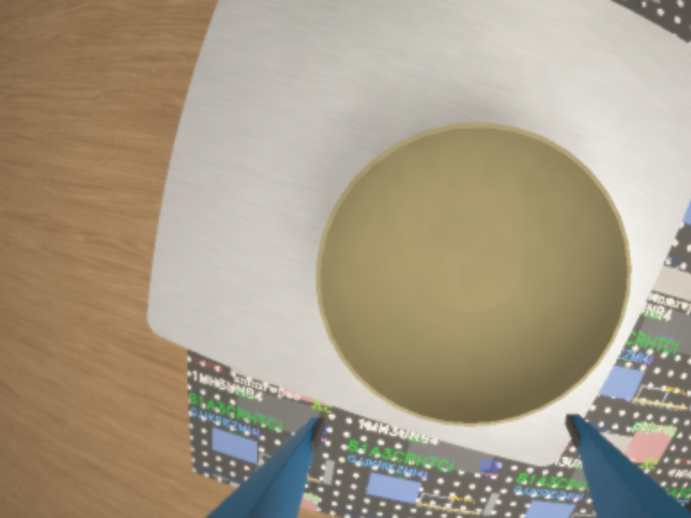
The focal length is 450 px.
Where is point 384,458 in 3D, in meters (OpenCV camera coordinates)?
(0.032, 0.187, 0.389)

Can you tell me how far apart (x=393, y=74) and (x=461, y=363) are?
0.729 feet

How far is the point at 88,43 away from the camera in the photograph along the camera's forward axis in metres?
1.021

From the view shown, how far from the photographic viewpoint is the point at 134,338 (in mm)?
1206

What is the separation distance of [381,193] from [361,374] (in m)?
0.121

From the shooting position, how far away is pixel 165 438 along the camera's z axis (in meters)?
1.288

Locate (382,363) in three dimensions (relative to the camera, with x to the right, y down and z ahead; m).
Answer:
(0.026, 0.074, 0.310)

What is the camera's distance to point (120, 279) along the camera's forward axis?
116.6 cm

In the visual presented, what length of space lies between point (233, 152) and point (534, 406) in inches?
11.65

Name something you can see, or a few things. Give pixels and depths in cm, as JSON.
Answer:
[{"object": "bowl", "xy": [474, 274], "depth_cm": 32.5}]

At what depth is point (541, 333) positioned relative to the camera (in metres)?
0.304

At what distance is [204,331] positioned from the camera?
0.392m

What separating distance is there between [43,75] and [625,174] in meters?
1.476

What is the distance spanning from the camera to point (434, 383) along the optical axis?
0.313 metres

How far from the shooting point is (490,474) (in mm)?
372
